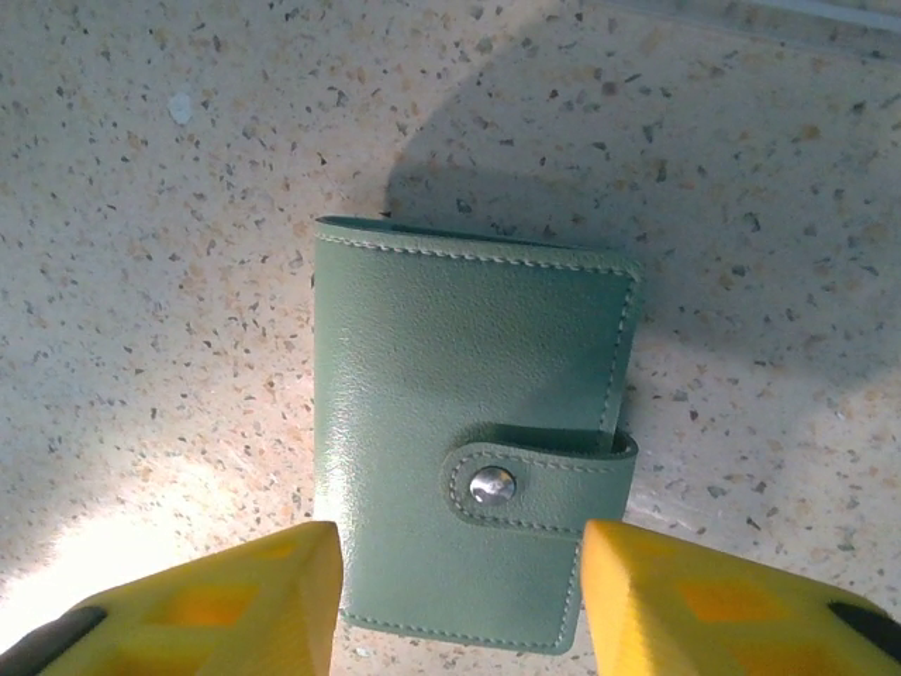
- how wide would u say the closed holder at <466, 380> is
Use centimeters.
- 7.6 cm
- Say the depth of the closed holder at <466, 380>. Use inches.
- 4.8 in
